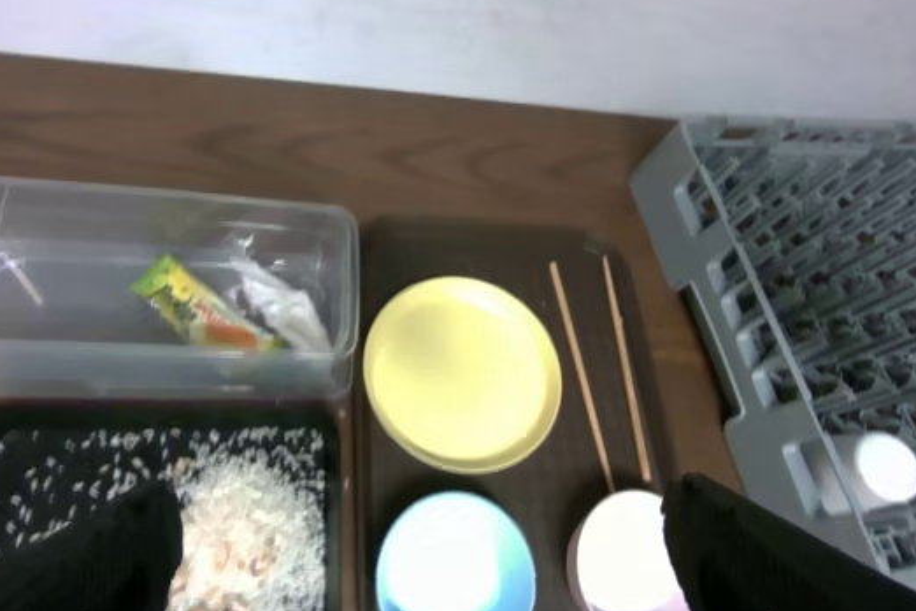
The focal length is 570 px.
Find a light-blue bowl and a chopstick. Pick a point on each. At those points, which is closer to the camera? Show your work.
Light-blue bowl: pixel (455, 567), depth ≈ 45.0 cm
Chopstick: pixel (557, 278), depth ≈ 60.6 cm
Compare the depths: 45.0 < 60.6
Closer: light-blue bowl
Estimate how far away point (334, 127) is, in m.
0.635
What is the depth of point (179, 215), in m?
0.464
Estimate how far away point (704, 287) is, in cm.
58.4
